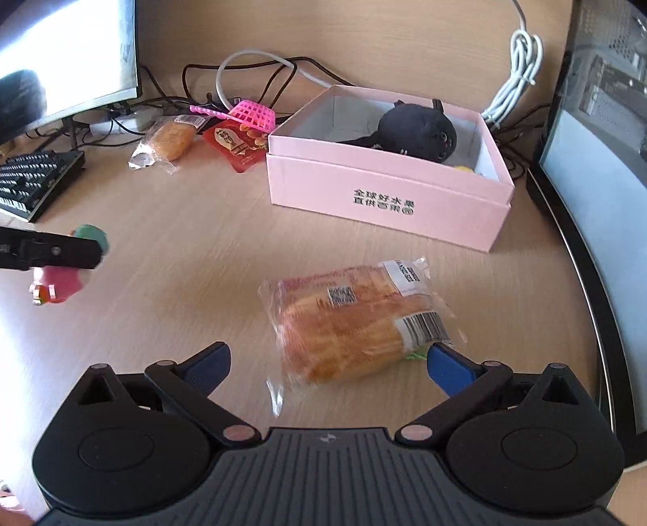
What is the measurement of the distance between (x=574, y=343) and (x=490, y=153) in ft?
0.639

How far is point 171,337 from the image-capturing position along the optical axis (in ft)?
0.585

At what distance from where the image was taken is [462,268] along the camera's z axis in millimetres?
226

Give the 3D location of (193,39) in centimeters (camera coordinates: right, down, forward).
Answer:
(-22.0, -38.3, 34.9)

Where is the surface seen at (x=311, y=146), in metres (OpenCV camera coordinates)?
(-0.012, -0.096, 0.215)

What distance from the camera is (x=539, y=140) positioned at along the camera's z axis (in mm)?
282

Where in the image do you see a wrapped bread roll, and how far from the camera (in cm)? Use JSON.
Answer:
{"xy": [348, 324], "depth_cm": 14.5}

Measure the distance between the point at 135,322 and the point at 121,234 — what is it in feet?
0.379

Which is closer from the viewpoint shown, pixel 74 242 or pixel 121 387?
pixel 121 387

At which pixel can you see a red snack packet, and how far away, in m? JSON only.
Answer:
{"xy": [237, 148], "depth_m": 0.308}

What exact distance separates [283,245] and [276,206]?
0.169 ft

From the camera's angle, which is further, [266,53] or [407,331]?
[266,53]

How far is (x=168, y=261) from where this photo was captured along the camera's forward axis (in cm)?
22.2

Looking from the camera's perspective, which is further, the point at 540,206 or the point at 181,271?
the point at 540,206

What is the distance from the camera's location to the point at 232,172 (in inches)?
12.18

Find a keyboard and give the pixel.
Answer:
[32,182]

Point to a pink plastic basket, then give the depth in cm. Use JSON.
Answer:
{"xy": [253, 115], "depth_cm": 32.0}

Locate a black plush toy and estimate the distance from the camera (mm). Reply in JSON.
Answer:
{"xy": [417, 132], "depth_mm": 281}

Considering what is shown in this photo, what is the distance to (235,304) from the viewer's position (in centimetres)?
19.8

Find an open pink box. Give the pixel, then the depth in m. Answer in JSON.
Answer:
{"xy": [388, 194], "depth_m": 0.226}

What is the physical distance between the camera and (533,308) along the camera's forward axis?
20.0 centimetres

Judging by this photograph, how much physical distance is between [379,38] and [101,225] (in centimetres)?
41.3

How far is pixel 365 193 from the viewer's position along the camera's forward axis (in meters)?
0.231
